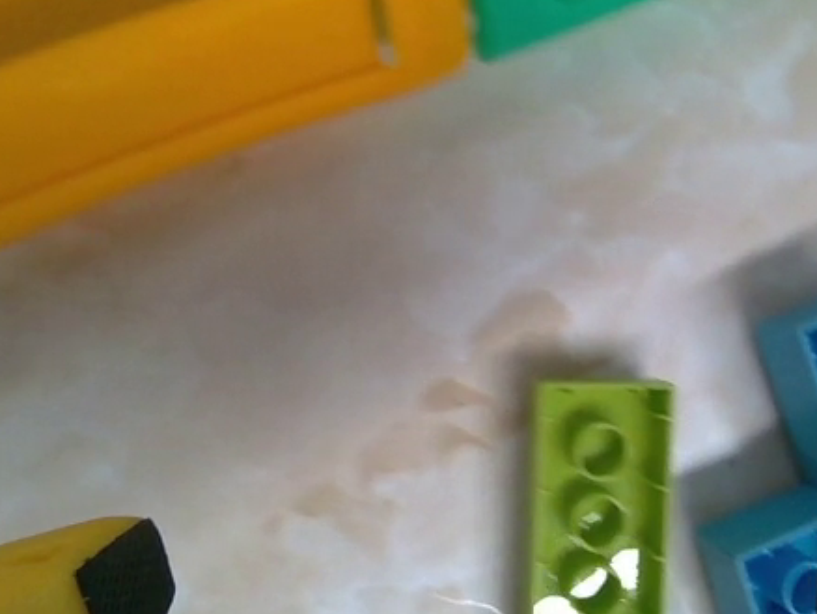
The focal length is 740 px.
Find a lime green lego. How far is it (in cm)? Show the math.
Location: (603, 433)
Edge pixels: (533, 525), (666, 529)
Span in the image = √((666 - 533)² + (529 - 525)²) = 133 px
True span ≈ 3.0 cm
Depth = focal length × true span / span in the image = 740 × 3.0 / 133 = 16.7 cm
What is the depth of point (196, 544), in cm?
15.9
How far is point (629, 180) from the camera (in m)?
0.18
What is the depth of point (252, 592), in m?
0.16
